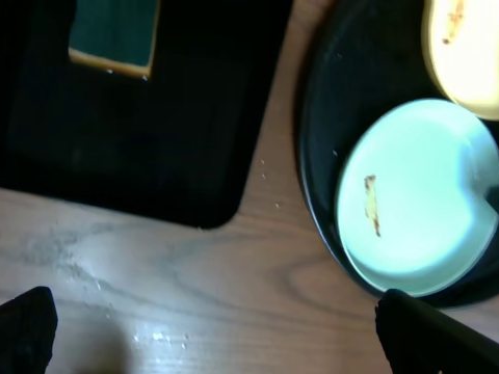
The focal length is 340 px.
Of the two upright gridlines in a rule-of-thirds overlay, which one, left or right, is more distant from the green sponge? right
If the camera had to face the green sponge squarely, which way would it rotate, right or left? left
